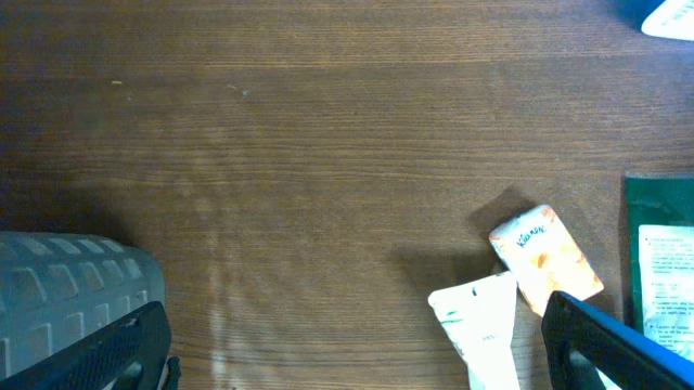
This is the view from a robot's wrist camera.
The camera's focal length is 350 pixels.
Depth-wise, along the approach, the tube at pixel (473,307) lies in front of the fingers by 13.0 cm.
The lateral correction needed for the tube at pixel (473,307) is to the right.
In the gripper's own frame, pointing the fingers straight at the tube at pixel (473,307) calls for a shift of 9.5 cm right and 12.0 cm down.
